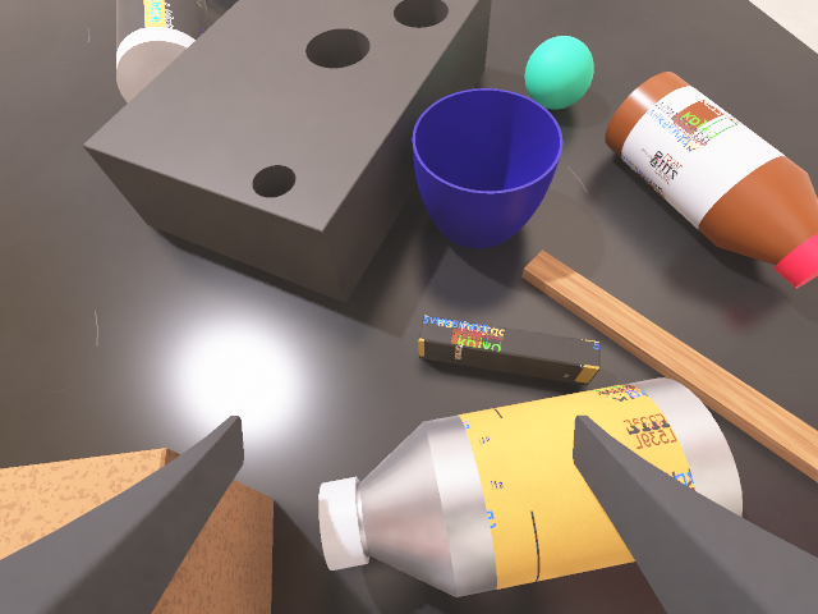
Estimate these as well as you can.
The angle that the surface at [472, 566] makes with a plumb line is 43°.
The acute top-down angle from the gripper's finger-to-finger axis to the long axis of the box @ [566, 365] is 11°.
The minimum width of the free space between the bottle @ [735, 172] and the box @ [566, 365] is 3.6 inches.
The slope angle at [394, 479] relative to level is 40°.
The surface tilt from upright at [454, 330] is 90°.
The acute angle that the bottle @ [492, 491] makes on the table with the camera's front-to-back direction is 85°.
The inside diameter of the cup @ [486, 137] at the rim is 2.8 inches.
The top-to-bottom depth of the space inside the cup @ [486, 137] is 2.2 inches.
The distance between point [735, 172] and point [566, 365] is 5.0 inches.
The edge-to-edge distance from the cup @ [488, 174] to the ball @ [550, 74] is 2.3 inches.
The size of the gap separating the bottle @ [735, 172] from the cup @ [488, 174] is 2.1 inches.
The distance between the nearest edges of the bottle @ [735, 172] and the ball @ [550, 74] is 1.4 inches.
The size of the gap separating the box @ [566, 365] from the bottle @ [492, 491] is 0.5 inches.
